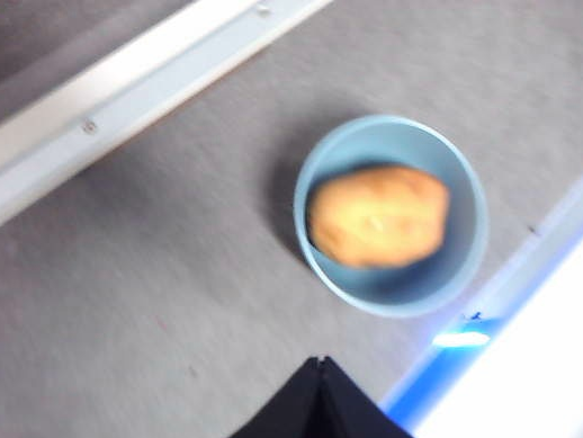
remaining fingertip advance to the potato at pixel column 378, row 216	7 inches.
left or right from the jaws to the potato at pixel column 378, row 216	Right.
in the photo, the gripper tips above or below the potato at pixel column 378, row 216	Below.
